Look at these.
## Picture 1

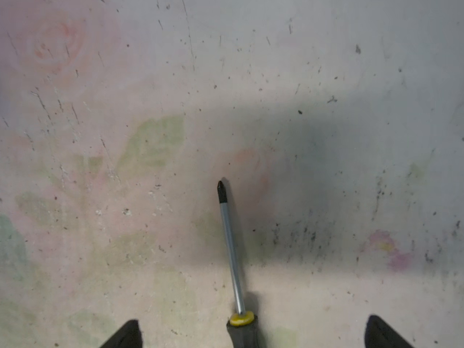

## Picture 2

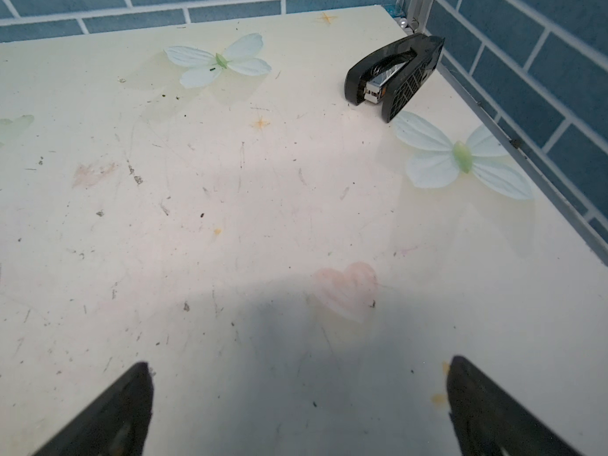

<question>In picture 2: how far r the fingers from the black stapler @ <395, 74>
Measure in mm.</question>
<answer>About 242mm.</answer>
